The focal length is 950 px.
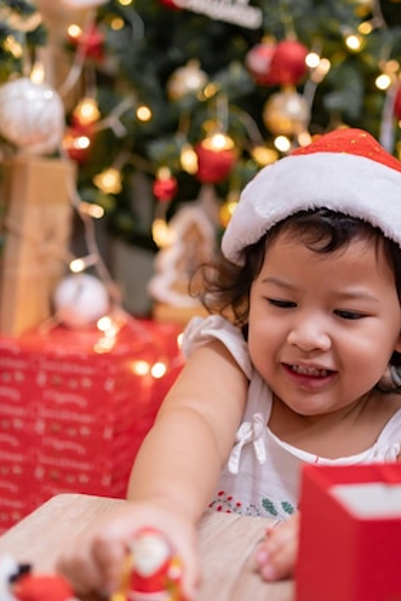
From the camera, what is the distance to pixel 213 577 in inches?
26.5

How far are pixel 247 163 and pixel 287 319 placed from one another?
1.27 meters

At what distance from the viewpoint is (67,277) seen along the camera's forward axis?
6.95ft

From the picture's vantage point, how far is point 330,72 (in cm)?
225

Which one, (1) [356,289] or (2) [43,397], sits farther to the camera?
(2) [43,397]

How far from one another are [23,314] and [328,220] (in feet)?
3.51

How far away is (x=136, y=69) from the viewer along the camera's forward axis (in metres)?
2.33

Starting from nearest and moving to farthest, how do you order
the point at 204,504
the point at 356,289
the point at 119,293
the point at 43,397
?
the point at 204,504 → the point at 356,289 → the point at 43,397 → the point at 119,293

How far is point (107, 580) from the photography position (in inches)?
23.6

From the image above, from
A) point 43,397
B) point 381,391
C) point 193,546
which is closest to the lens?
point 193,546

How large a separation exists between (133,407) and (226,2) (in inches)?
38.0

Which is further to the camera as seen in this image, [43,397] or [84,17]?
[84,17]

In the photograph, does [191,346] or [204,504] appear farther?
[191,346]

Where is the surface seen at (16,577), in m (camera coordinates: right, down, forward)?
(-0.11, 0.17, 0.60)

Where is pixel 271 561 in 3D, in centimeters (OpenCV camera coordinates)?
(5, 19, 69)

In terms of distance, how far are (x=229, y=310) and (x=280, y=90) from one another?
1.16 m

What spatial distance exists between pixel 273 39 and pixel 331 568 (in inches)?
73.3

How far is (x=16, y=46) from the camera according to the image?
171cm

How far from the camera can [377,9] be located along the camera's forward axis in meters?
2.34

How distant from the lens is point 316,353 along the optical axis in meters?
1.02

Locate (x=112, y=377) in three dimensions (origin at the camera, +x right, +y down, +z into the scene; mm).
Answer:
(-169, 147, 1822)

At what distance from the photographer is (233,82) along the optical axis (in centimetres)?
222

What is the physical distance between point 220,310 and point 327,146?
0.97 feet
